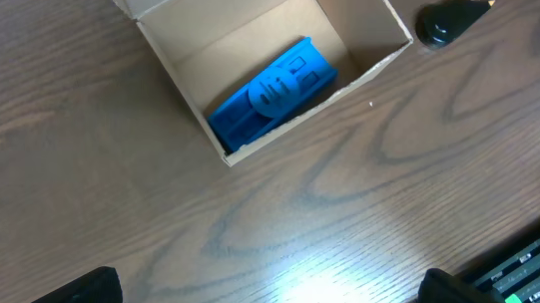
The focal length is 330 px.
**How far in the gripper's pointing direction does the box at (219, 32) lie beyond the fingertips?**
322 millimeters

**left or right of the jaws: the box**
left

